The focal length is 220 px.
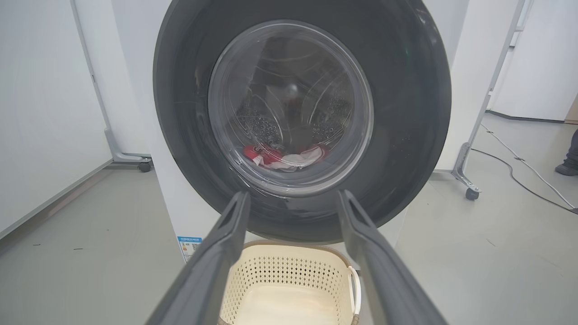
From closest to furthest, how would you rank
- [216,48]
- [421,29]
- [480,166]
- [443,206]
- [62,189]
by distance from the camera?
[421,29], [216,48], [62,189], [443,206], [480,166]

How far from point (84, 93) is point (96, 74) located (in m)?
0.10

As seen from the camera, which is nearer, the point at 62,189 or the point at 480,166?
the point at 62,189

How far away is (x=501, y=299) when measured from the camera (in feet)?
2.12

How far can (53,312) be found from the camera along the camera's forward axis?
0.44 meters

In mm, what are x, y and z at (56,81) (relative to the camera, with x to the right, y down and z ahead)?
(-849, -331, 756)

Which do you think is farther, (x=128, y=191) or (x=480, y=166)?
(x=480, y=166)

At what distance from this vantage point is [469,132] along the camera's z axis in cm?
93.2

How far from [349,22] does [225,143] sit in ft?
0.88

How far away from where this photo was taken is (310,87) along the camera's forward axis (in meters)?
0.39

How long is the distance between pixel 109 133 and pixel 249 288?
1.00 metres

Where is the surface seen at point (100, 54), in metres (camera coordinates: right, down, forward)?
(-0.772, -0.481, 0.862)

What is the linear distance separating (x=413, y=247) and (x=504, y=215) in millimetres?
613

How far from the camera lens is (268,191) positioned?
40.5cm

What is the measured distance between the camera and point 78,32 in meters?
0.81

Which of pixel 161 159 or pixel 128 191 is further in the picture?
pixel 128 191

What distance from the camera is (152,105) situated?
358mm

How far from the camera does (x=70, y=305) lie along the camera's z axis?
0.46 m

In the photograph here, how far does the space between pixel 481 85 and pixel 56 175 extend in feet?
5.50

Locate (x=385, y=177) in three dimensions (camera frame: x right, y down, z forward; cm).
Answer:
(15.2, 0.8, 35.4)

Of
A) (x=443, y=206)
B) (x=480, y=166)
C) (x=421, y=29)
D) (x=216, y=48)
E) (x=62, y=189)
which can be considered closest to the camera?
(x=421, y=29)

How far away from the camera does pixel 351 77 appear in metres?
0.36

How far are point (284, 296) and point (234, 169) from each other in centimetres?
34.3
